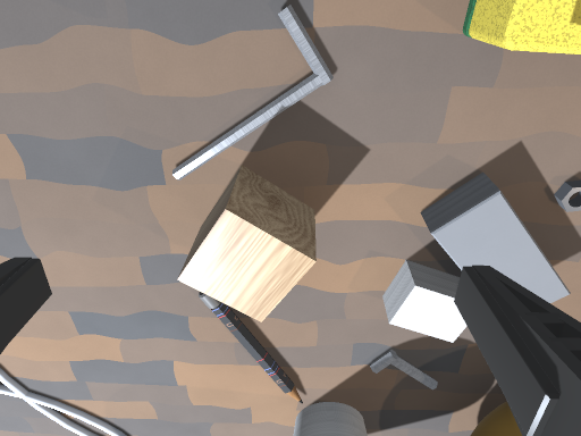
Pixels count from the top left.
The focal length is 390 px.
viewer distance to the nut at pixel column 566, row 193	18.0 cm
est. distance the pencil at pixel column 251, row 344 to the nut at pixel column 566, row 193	18.4 cm
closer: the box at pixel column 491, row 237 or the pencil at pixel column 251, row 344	the box
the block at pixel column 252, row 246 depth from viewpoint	15.7 cm
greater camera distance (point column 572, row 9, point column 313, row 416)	point column 313, row 416
